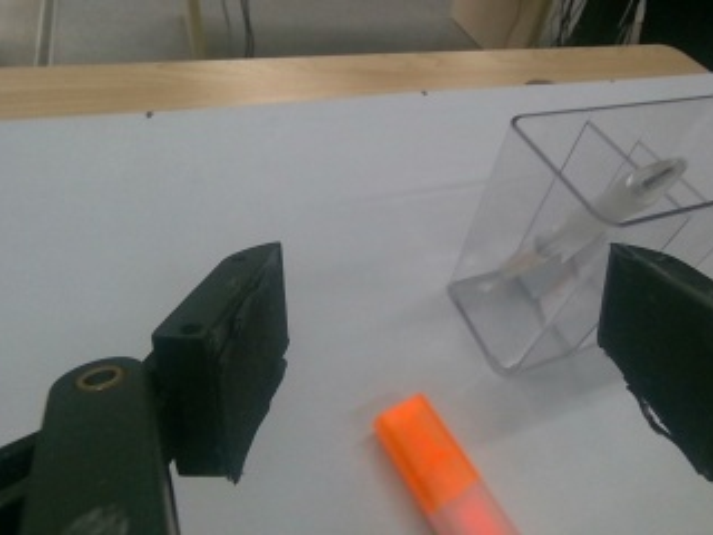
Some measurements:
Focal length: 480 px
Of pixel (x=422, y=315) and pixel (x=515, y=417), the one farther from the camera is pixel (x=422, y=315).
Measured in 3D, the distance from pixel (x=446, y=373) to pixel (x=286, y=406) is 2.9 inches.
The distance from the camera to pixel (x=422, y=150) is 13.0 inches.
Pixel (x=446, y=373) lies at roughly 8.6 inches from the camera.
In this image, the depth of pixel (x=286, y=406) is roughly 7.9 inches.
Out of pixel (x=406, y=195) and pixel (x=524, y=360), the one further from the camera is pixel (x=406, y=195).
